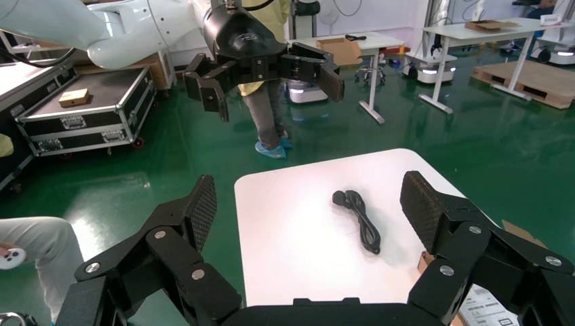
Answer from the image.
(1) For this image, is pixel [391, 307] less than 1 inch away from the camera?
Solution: No.
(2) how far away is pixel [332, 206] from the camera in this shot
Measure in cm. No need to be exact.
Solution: It's about 79 centimetres away.
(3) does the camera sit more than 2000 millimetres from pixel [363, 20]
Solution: Yes.
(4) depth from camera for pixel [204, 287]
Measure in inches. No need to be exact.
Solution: The camera is 3 inches from pixel [204, 287].
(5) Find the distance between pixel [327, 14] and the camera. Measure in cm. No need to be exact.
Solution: I'd say 350 centimetres.
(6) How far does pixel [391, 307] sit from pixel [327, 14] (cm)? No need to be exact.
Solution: That's roughly 391 centimetres.
